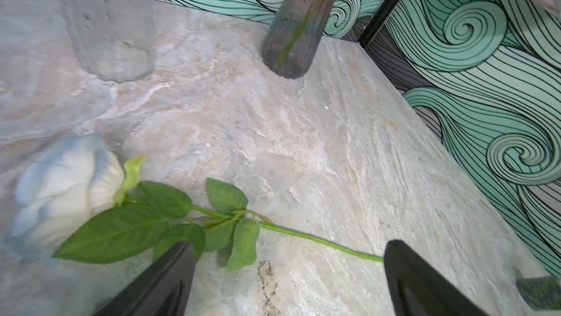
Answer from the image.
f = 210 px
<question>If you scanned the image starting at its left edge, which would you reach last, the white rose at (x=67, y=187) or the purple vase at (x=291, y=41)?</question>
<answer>the purple vase</answer>
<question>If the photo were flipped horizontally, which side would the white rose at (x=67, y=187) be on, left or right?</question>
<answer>right</answer>
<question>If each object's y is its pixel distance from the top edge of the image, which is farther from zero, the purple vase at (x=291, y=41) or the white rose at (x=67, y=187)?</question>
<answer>the white rose</answer>
